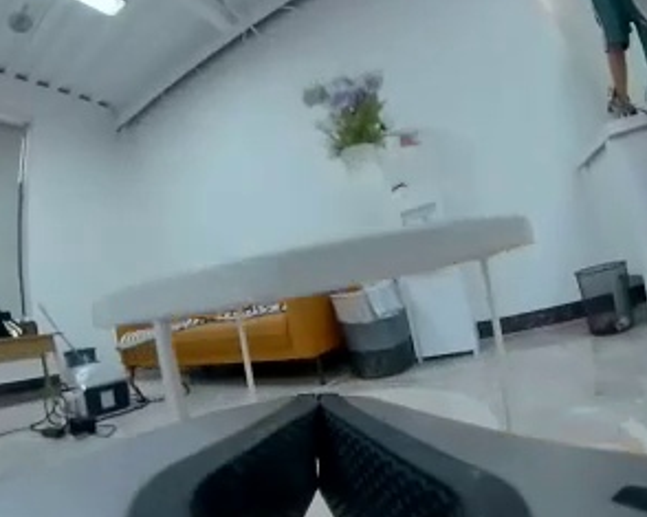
The spot at pixel column 267, row 38 and the spot at pixel column 38, row 392: distance (meters)? Just the number.
3.56
whether the spot at pixel column 38, row 392 is farther from the viewer than the spot at pixel column 86, row 276
True or false?
False
What's the camera depth reading for the spot at pixel column 355, row 3 (meters)? Just the number.
2.09
Estimate the distance between the camera and the spot at pixel column 267, row 38. Use meters. Just the number.
2.47
What is the distance between the camera and the spot at pixel column 89, row 166 (meters)? Just the number.
3.10
Please tell me the depth of the spot at pixel column 421, row 348 as seen from the camera. Use meters. Just the number.
1.62
Can you measure the spot at pixel column 421, row 348 to the spot at pixel column 489, row 47 (meters)? Just the number.
1.83
How far from the camera would you say the spot at pixel column 489, row 47 is (meters)? Just the number.
1.70
